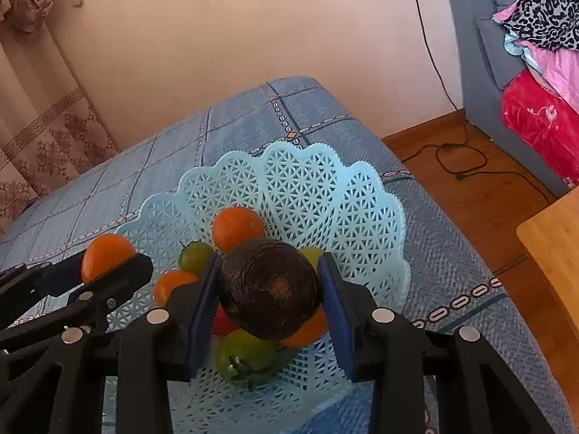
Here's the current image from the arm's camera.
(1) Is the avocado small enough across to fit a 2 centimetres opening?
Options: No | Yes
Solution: No
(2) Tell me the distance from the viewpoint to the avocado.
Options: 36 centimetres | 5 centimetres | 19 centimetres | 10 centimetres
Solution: 10 centimetres
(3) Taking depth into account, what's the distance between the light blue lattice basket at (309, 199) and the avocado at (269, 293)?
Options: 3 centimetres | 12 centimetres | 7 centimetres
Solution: 12 centimetres
